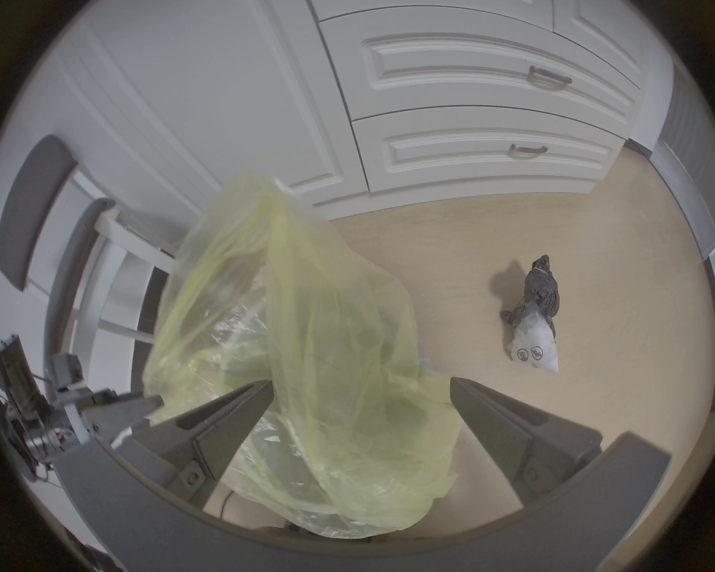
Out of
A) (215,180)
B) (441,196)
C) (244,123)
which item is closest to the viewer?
(244,123)

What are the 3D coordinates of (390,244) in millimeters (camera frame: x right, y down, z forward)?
(85, -106, 471)

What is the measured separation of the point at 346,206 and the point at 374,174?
125mm

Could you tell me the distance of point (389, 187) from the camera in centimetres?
43.5

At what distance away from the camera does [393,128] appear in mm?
298

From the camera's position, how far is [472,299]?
371 millimetres

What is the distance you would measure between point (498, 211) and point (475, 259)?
0.598ft

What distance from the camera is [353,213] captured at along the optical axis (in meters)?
0.526

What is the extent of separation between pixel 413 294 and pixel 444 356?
145mm

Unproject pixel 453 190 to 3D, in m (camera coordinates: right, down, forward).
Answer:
(0.254, -0.256, 0.445)

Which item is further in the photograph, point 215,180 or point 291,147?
point 215,180

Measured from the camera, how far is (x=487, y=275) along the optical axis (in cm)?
38.0

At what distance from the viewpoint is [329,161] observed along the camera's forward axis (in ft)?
1.191

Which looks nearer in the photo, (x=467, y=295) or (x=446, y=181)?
(x=467, y=295)

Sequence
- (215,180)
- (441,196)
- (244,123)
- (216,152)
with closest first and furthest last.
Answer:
1. (244,123)
2. (216,152)
3. (215,180)
4. (441,196)

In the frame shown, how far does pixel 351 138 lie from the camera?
1.039 feet

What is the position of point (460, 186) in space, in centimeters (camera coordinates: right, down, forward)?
(27.0, -26.3, 43.3)

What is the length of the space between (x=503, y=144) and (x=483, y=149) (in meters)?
0.049

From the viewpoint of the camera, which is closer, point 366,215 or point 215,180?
point 215,180

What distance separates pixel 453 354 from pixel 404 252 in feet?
0.830

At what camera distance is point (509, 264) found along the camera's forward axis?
0.374m

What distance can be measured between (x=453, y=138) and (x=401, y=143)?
0.109 metres

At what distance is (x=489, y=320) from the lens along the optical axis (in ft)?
1.135
